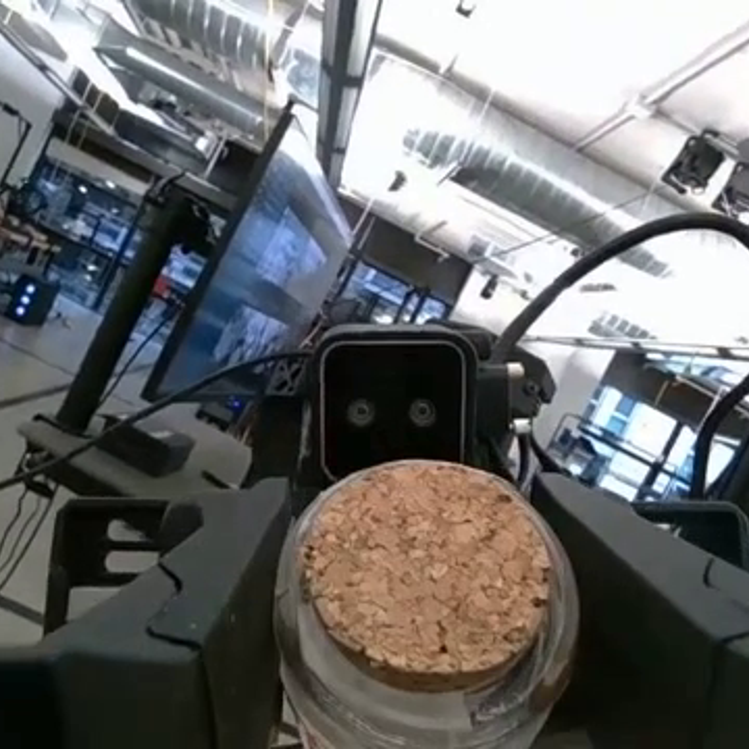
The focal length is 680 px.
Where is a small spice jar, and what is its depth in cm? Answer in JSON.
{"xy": [427, 589], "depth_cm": 7.9}
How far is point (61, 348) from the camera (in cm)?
553.0
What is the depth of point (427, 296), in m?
5.418
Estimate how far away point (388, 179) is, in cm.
502.0
